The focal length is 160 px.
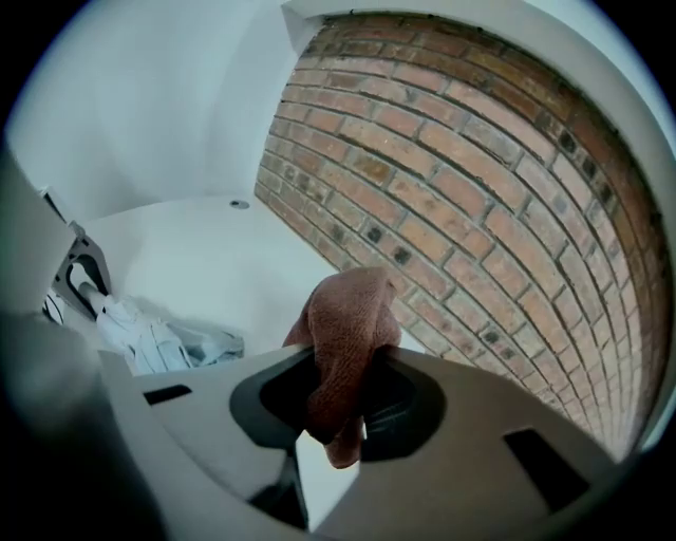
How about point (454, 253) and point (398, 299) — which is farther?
point (398, 299)

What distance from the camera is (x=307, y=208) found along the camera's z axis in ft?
1.480

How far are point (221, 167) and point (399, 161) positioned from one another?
0.565 meters

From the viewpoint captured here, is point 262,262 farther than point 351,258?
No

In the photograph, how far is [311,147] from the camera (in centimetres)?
38.2

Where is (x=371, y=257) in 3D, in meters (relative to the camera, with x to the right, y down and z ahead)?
(0.079, -0.020, 0.389)

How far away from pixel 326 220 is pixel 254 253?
20.9cm

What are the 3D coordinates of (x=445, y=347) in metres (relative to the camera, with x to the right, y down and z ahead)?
(0.274, 0.211, 0.345)

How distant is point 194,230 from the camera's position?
0.327 m

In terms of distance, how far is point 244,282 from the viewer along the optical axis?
302mm

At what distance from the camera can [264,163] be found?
501 millimetres

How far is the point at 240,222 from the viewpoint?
42.7 cm

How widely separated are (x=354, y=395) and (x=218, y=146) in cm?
67.8

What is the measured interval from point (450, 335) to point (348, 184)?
1.469 feet

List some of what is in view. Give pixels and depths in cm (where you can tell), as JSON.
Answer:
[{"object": "umbrella", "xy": [160, 337]}, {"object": "brick wall", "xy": [474, 190], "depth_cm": 22.9}, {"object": "reddish-brown cloth", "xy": [348, 350], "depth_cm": 8.4}]

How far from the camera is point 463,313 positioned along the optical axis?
11.90 inches

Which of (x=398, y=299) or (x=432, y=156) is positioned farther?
(x=398, y=299)

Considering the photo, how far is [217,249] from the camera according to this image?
32.3 centimetres
